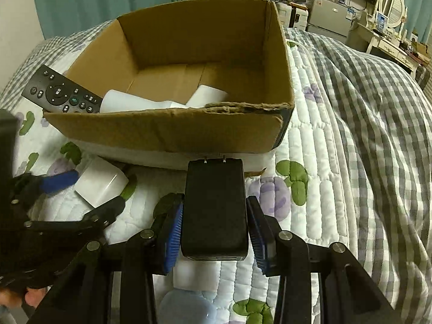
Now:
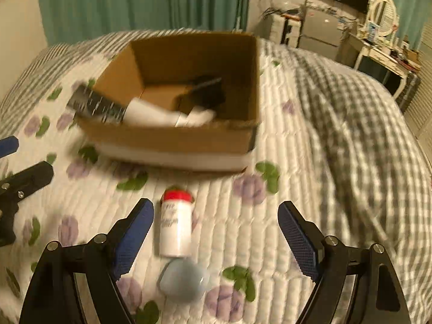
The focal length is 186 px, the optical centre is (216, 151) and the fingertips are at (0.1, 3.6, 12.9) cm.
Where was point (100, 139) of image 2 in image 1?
[73, 132]
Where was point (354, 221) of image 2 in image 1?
[394, 236]
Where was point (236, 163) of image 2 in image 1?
[253, 162]
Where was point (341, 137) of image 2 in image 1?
[379, 130]
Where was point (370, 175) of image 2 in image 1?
[412, 179]
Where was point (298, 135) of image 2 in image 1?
[328, 128]
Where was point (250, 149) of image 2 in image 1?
[278, 142]
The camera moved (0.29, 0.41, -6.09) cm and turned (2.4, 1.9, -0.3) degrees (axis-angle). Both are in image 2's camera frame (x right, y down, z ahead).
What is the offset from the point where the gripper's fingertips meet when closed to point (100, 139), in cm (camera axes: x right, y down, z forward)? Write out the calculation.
In image 1: (73, 132)
Lens distortion: too large to triangulate
Depth ≈ 19.4 cm
Right of the camera ≈ -14.2 cm
Down from the camera ≈ -1.5 cm
Offset = (right, down, depth) - fingertips = (-14.2, -1.5, 19.4) - (0.1, 3.6, 12.9) = (-14.3, -5.1, 6.5) cm
Is that point where the fingertips would close? no
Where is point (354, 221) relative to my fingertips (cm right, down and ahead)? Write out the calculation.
In image 1: (394, 236)
Lens distortion: too large to triangulate
Depth ≈ 15.9 cm
Right of the camera ≈ 16.0 cm
Down from the camera ≈ 8.1 cm
Offset = (right, down, depth) - fingertips = (16.0, 8.1, 15.9) - (0.1, 3.6, 12.9) = (15.9, 4.5, 3.0) cm
Is that point where the fingertips would close? no
